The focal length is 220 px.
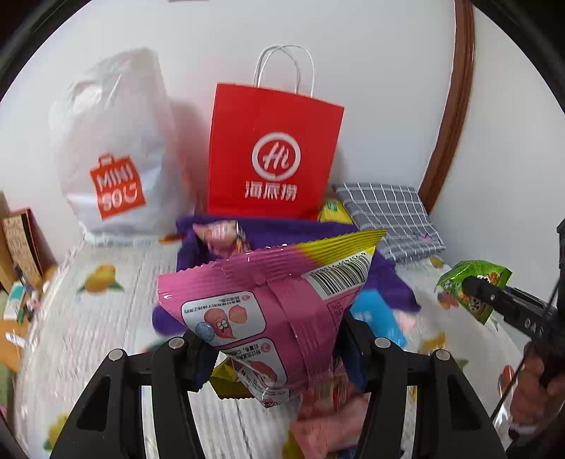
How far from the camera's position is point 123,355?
6.0 centimetres

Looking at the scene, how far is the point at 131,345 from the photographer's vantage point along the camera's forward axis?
0.602 ft

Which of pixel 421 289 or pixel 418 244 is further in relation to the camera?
pixel 418 244

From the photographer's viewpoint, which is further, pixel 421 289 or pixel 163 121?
pixel 421 289

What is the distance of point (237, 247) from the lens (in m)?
0.308

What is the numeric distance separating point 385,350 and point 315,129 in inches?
14.15

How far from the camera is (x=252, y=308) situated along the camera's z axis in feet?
0.248

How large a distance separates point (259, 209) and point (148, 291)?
242 mm

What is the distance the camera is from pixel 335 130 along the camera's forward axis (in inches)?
13.56

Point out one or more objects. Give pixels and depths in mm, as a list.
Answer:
- red paper bag [272, 155]: 345 mm
- folded grey checked cloth [388, 215]: 511 mm
- white plastic bag [113, 148]: 219 mm
- pink snack packet [268, 300]: 78 mm

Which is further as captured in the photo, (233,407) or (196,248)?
(196,248)

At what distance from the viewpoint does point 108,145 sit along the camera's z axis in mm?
212

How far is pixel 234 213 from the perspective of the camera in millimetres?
393

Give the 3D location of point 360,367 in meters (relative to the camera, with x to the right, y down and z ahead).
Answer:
(0.031, 0.046, 0.068)

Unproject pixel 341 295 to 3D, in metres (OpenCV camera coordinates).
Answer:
(0.026, 0.021, 0.086)

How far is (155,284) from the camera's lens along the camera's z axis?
0.874ft

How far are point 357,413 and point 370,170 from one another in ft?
1.855

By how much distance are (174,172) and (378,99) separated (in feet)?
1.646
